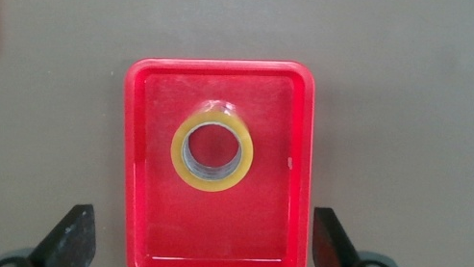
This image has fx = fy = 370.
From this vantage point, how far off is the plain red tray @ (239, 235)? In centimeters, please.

The plain red tray @ (239, 235) sits about 57.2 cm away.

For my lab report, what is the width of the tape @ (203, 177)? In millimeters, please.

Somewhere near 112 mm.

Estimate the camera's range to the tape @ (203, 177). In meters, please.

The depth is 0.517 m.

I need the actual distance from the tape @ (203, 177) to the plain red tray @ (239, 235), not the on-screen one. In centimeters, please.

Estimated: 12.8 cm.

